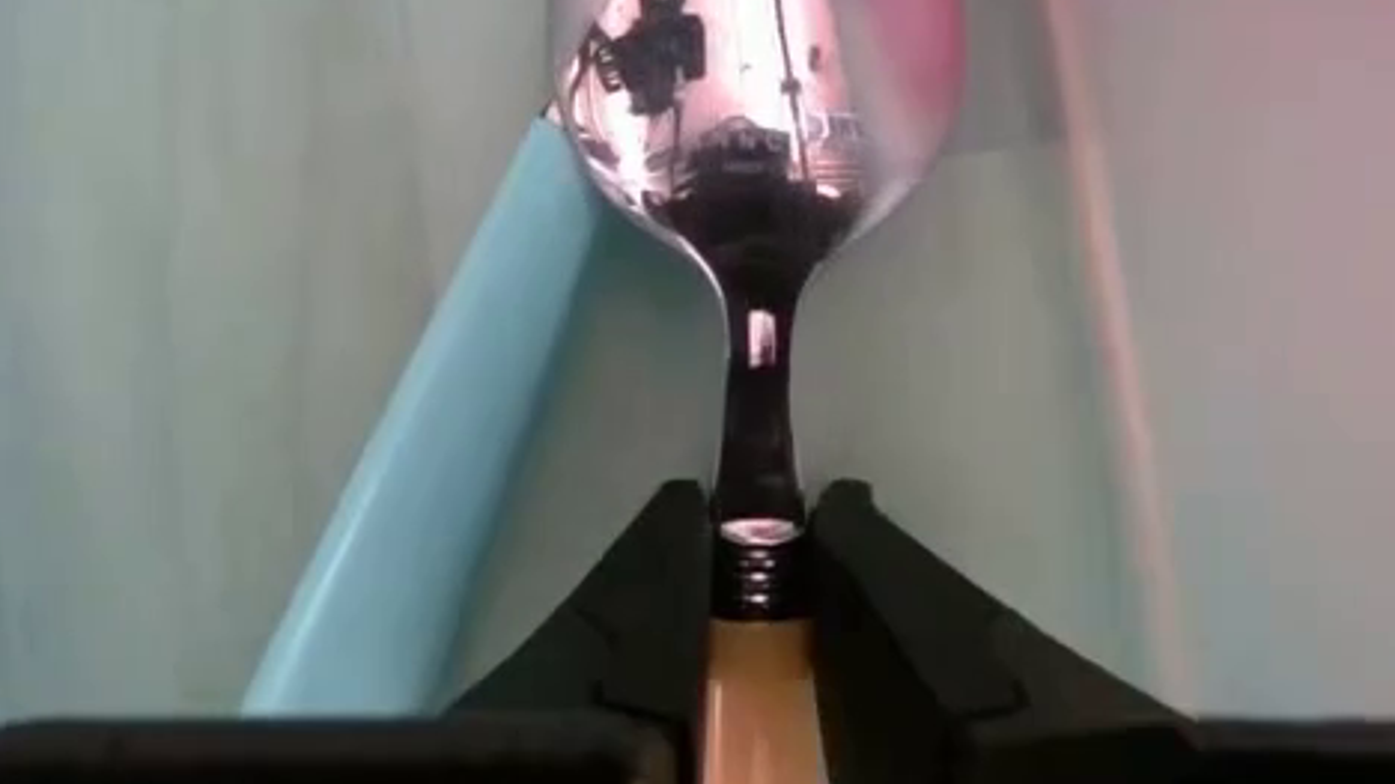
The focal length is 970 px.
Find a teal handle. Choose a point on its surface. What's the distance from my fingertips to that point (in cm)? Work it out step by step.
Where the fingertips would meet: at (756, 529), depth ≈ 10.9 cm
Teal handle: at (356, 660), depth ≈ 10.5 cm
Ahead = object depth - fingertip depth = 10.5 - 10.9 = -0.4 cm
Right of the fingertips ≈ -4.4 cm
Down from the fingertips ≈ 1.4 cm
Distance = sqrt(ahead^2 + right^2 + down^2) = sqrt((-0.4)^2 + (-4.4)^2 + 1.4^2) = 4.6 cm
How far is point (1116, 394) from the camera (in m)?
0.106
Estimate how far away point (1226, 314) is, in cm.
10.7
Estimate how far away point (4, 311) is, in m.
0.101
